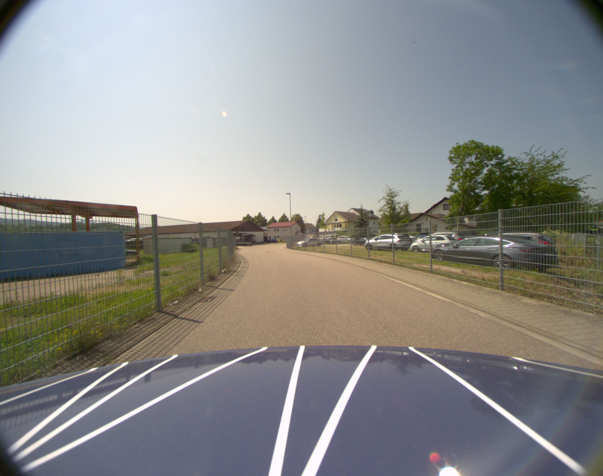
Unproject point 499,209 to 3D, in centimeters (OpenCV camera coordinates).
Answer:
(3064, -484, 3292)

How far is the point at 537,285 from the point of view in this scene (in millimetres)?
6701

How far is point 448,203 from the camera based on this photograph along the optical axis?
51290 mm

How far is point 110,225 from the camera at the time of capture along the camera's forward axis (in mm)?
3488

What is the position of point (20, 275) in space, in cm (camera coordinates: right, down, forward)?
(-1580, 196, 1184)

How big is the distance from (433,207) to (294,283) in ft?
188

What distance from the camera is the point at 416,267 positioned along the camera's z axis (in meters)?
10.6

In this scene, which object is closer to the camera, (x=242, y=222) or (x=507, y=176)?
(x=507, y=176)

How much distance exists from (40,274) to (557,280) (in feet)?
83.3

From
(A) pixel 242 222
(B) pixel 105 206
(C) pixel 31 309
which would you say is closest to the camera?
(C) pixel 31 309

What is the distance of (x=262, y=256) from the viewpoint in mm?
19805

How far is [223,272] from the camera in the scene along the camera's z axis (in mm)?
9671

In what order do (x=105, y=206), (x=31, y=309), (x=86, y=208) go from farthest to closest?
(x=86, y=208), (x=105, y=206), (x=31, y=309)

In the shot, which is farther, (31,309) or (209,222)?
(209,222)

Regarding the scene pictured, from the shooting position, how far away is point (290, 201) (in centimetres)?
2856

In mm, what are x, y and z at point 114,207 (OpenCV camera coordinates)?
(-14132, -2459, 15924)

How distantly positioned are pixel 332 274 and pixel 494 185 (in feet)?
135

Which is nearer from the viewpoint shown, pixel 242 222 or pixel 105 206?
pixel 105 206

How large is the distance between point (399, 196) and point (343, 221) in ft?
72.4

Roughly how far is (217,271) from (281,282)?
3101 millimetres

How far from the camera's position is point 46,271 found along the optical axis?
12.4 meters

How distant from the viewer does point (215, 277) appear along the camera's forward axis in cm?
800

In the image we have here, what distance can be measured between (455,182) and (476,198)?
5.53 metres
